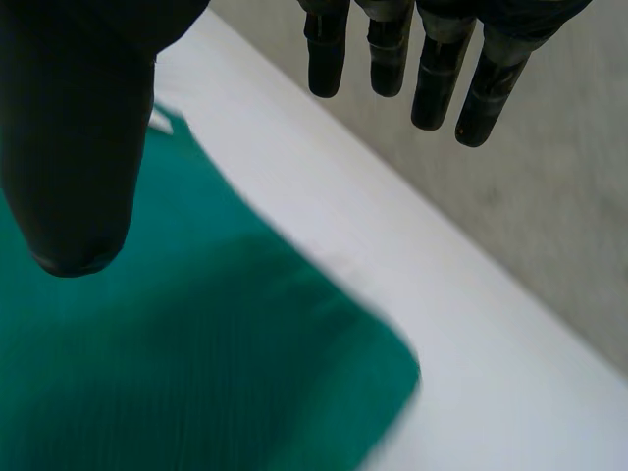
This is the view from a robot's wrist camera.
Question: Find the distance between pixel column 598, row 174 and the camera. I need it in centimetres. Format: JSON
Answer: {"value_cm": 50.9}

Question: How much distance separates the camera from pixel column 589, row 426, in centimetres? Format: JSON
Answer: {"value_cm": 36.5}

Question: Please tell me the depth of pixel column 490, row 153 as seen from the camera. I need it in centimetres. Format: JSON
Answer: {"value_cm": 57.9}

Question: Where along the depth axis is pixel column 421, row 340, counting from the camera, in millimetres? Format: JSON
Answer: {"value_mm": 316}

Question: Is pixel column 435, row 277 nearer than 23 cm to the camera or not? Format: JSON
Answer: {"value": false}

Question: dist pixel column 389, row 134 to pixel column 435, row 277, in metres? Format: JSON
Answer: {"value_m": 0.321}

